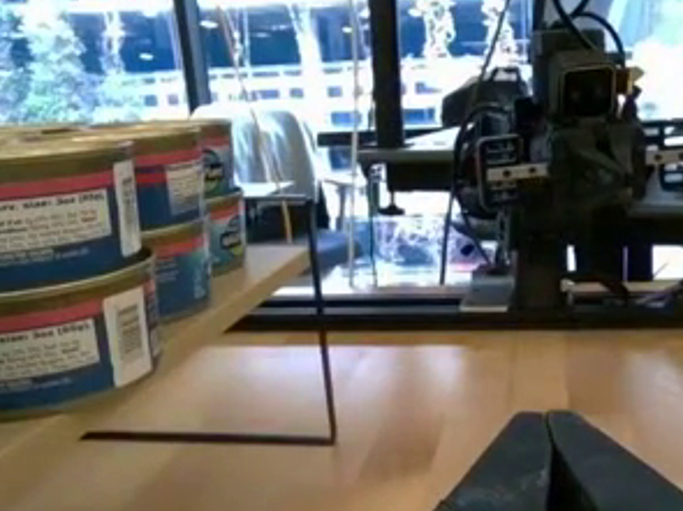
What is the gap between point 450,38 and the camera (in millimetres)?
3031

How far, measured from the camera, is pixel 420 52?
306.8cm

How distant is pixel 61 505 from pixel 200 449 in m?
0.09

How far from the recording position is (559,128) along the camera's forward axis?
599 millimetres

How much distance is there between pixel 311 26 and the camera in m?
3.22

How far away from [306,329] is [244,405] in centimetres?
17.9

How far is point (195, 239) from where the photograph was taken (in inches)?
14.67

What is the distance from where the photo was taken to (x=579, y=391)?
1.882 ft

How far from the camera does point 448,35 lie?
9.944 feet

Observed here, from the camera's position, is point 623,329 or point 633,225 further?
point 633,225

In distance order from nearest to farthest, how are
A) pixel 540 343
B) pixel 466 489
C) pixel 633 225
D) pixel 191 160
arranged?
pixel 466 489
pixel 191 160
pixel 540 343
pixel 633 225

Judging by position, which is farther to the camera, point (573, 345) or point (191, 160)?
point (573, 345)

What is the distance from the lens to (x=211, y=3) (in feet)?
10.73

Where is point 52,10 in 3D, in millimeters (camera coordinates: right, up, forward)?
(-1161, 1001, 3422)

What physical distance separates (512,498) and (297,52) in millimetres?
3295

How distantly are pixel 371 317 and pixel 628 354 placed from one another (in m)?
0.26

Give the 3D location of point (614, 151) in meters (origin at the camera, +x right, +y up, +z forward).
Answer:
(0.213, 0.082, 0.564)

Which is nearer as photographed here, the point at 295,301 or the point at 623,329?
the point at 623,329

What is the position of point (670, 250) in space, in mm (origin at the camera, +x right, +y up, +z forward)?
(439, 9, 950)

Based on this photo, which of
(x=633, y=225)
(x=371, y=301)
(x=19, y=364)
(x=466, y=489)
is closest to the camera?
(x=466, y=489)

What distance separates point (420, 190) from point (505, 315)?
43.7 cm

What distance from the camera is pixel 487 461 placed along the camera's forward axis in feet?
0.27

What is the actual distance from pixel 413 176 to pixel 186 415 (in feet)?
2.07
